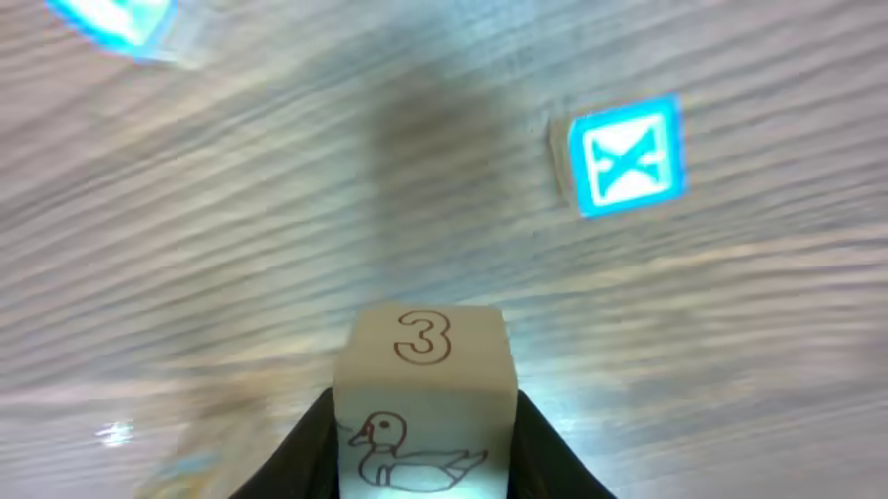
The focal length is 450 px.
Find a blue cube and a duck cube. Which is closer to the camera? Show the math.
Blue cube: pixel (625, 167), depth ≈ 13.0 cm
Duck cube: pixel (423, 380), depth ≈ 7.5 cm
Compare the depths: 7.5 < 13.0
Closer: duck cube
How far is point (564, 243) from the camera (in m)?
0.170
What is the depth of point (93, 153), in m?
0.164
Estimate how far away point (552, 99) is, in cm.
15.4
